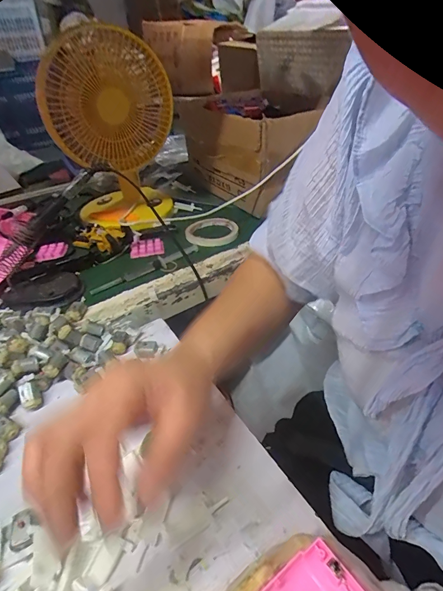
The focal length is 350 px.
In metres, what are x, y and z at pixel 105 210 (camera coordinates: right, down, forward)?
(-0.242, -0.178, 0.739)

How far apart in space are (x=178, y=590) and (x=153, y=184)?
75.8 centimetres

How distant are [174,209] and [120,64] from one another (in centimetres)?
27.3

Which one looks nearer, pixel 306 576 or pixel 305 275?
pixel 306 576

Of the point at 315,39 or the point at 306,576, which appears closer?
the point at 306,576

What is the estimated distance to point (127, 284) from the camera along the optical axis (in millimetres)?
564

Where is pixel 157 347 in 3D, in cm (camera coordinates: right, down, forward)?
(-8.0, 6.5, 43.8)

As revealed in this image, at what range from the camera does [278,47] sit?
1.07 m

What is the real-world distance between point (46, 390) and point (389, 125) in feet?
1.39

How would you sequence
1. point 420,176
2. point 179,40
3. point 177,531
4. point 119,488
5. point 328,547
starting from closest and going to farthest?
point 119,488 → point 420,176 → point 328,547 → point 177,531 → point 179,40

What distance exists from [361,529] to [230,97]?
33.65 inches

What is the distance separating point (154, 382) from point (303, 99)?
1.09 meters

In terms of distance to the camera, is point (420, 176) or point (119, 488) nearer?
point (119, 488)

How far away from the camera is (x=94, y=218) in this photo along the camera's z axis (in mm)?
705

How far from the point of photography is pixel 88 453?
7.57 inches

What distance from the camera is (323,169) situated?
0.927 ft

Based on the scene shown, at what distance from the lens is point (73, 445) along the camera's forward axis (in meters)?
0.19

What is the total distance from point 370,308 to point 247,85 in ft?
5.63

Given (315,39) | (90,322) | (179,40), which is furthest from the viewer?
(179,40)

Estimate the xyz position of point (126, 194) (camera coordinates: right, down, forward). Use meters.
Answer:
(-0.206, -0.219, 0.765)

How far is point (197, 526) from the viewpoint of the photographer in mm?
288

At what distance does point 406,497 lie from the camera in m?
0.24

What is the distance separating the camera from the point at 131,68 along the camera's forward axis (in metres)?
0.57
